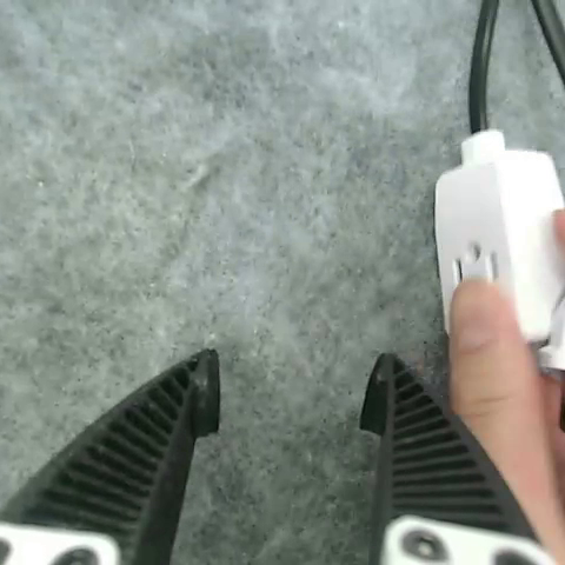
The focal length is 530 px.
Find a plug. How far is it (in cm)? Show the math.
Position in the image: (496, 203)
Edge pixels: (437, 240), (552, 233)
Apparent size = √((552 − 437)² + (240 − 233)²) = 115 px
Physical size ≈ 3.0 cm
Depth = focal length × physical size / apparent size = 530 × 3.0 / 115 = 13.8 cm
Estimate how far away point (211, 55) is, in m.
0.14
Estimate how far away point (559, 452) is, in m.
0.13
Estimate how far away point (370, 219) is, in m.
0.15
